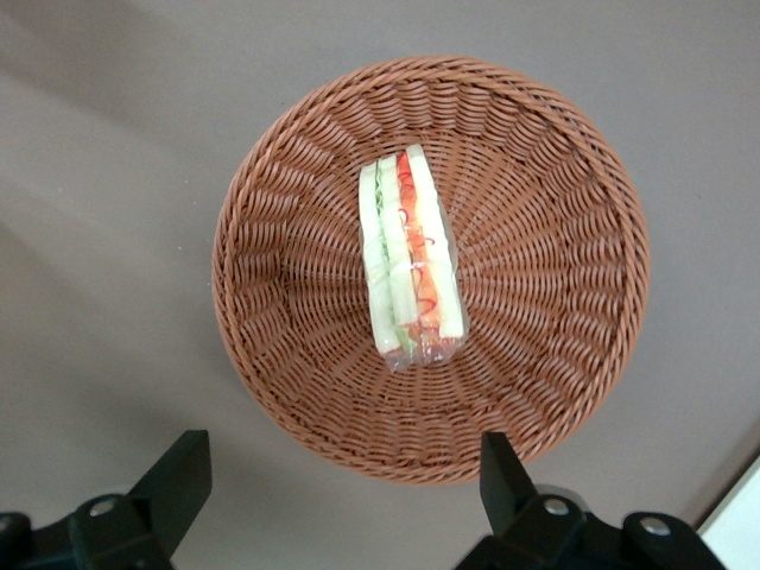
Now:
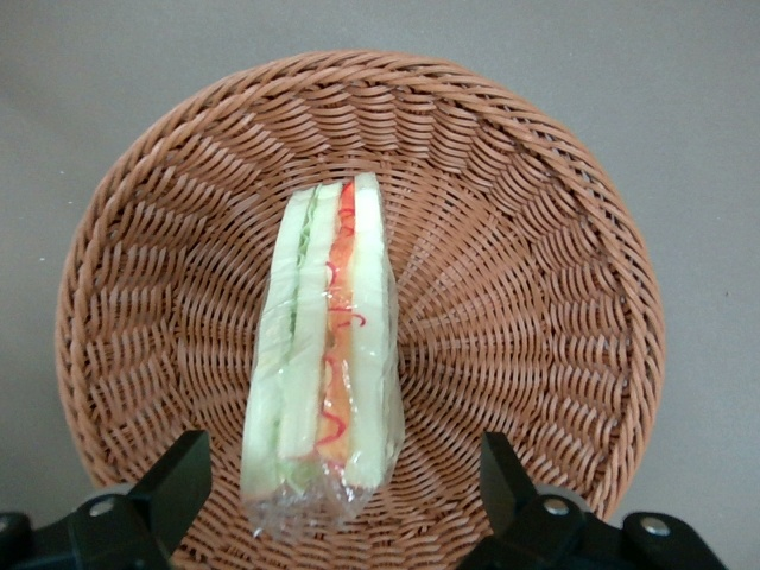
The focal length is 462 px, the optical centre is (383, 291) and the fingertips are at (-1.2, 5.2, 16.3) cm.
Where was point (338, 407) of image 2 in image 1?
[428, 292]
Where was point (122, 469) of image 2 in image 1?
[269, 384]
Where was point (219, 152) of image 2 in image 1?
[307, 147]
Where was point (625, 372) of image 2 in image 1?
[621, 260]
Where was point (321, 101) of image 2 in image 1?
[376, 98]
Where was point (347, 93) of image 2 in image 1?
[394, 90]
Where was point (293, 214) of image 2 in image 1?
[366, 182]
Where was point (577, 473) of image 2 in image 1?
[598, 342]
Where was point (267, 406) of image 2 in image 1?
[382, 300]
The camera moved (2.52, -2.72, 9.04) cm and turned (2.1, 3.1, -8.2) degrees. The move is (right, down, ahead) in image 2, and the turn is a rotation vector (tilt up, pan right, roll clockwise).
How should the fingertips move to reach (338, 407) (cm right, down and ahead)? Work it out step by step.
Match in image 1: (428, 292)
Lens distortion: small
Corrected for the turn = (428, 292) rotated by (-2.1, -3.1, 8.2) degrees = (401, 313)
Disparity in y = 313 - 407 = -94 px
Pixels from centre = 313 - 291 = 22 px
Depth = (focal length × move down - pixels from centre × move ahead) / disparity = (462 × (-2.72) - 22 × 9.04) / (-94) = (-1256.64 - 198.88) / (-94) = -1455.52 / (-94) = 15.5 cm
Right of the camera = (x - centre x) × depth / focal length = (338 - 383) × 15.5 / 462 = -1.5 cm
Down from the camera = (y - centre y) × depth / focal length = (407 - 291) × 15.5 / 462 = 3.9 cm
Offset = (right, down, depth) - fingertips = (-1.5, 3.9, 15.5) - (-1.2, 5.2, 16.3) = (-0.3, -1.3, -0.8) cm
Is that point where the fingertips would close? maybe
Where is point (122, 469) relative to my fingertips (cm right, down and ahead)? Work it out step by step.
Match in image 1: (269, 384)
Lens distortion: small
Corrected for the turn = (269, 384) rotated by (-2.1, -3.1, 8.2) degrees = (228, 384)
Disparity in x = 228 - 122 = 106 px
Pixels from centre = 228 - 383 = -155 px
Depth = (focal length × move right - pixels from centre × move ahead) / disparity = (462 × 2.52 - (-155) × 9.04) / 106 = (1164.24 - (-1401.2)) / 106 = 2565.44 / 106 = 24.2 cm
Right of the camera = (x - centre x) × depth / focal length = (122 - 383) × 24.2 / 462 = -13.7 cm
Down from the camera = (y - centre y) × depth / focal length = (469 - 291) × 24.2 / 462 = 9.3 cm
Offset = (right, down, depth) - fingertips = (-13.7, 9.3, 24.2) - (-1.2, 5.2, 16.3) = (-12.5, 4.1, 7.9) cm
Is that point where the fingertips would close? no
